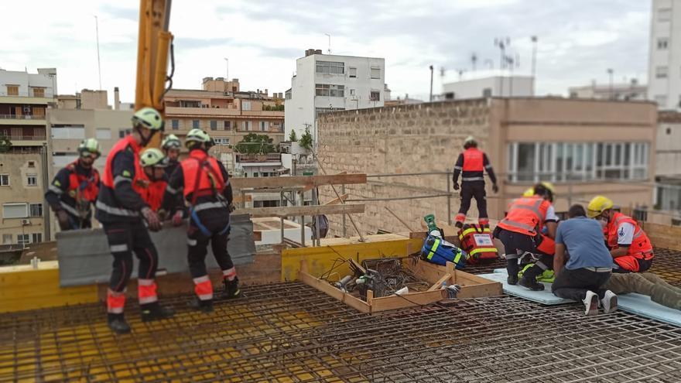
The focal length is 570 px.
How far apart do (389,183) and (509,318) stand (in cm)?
315

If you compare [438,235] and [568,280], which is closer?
[568,280]

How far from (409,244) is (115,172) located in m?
4.11

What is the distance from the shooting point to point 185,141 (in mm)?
5148

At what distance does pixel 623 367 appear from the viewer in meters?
4.26

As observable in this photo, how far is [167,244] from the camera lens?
5.23m

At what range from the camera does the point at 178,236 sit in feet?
17.1

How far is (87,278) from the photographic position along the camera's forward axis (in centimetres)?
523

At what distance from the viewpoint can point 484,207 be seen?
7.05 meters

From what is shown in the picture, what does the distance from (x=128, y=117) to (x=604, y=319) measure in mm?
4666

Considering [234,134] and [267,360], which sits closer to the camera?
[267,360]

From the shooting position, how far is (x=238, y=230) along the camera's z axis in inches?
240

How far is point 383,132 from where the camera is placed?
7.48 m

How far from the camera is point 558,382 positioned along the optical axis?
3975mm

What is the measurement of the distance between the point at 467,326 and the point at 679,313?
6.89ft

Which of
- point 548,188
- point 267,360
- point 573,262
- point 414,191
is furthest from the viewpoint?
point 414,191

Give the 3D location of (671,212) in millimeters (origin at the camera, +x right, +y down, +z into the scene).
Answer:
(2200, 139, 3791)

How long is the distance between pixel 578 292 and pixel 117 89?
469 cm

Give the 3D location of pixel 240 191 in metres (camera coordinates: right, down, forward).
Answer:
(-1.23, 0.00, 6.97)

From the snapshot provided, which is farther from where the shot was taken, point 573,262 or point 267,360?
point 573,262

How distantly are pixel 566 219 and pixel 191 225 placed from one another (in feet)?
11.7

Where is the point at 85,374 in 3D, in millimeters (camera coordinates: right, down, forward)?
(-1805, 1298, 4035)

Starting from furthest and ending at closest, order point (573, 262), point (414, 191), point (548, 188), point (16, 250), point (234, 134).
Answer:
point (234, 134) > point (414, 191) > point (16, 250) > point (573, 262) > point (548, 188)
